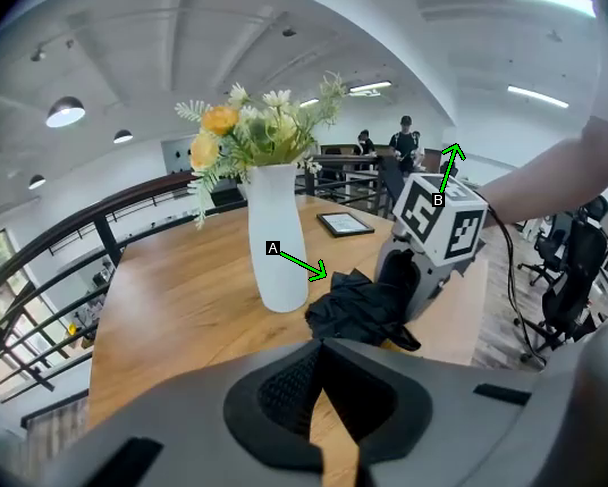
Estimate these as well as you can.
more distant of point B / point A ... point B
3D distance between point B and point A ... 5.734 m
